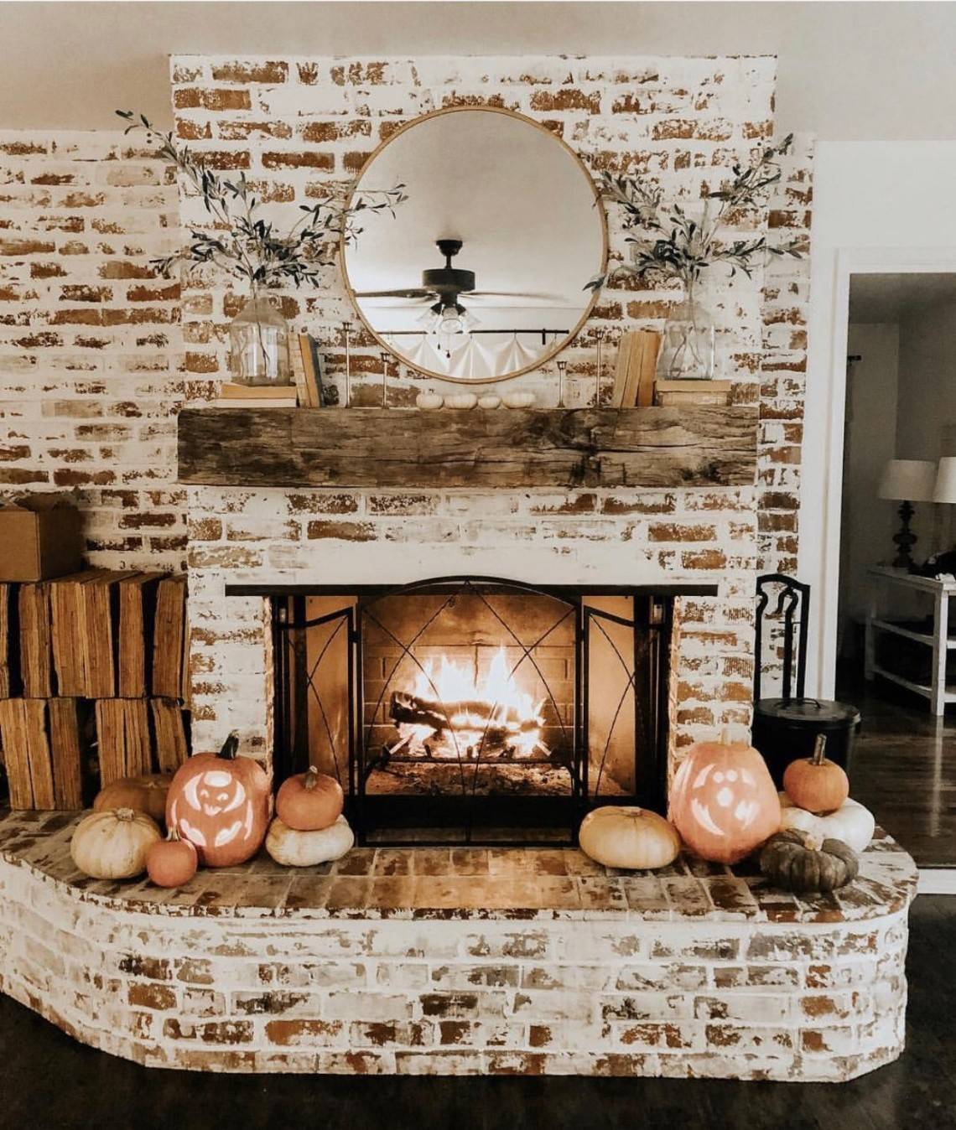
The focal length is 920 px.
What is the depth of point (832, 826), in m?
2.39
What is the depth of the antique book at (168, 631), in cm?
279.1
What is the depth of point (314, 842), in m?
2.34
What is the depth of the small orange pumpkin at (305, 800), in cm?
236.9
